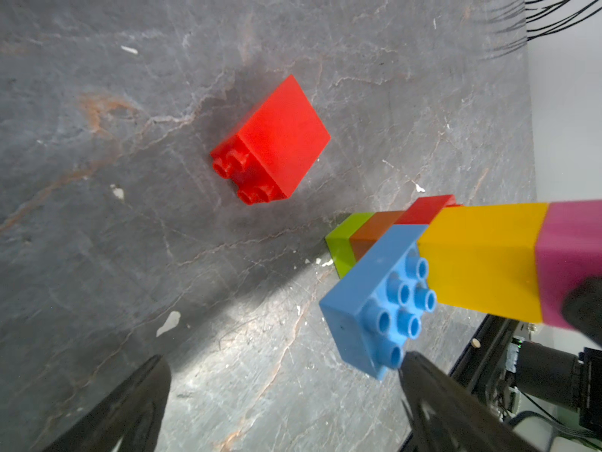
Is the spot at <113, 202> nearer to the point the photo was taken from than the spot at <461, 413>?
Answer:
nope
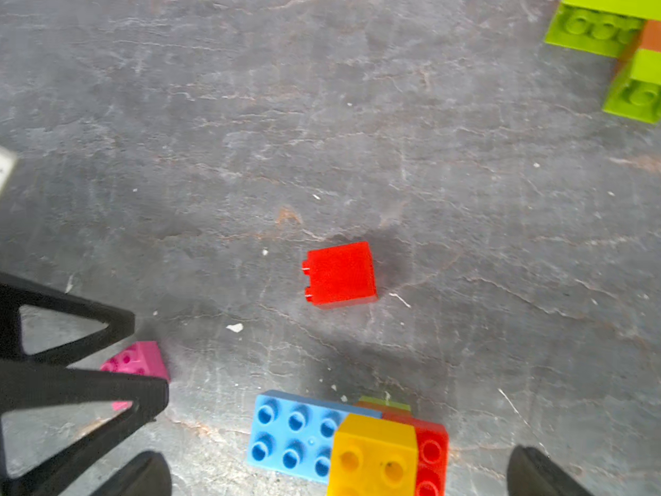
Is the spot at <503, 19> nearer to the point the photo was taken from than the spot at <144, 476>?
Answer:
nope
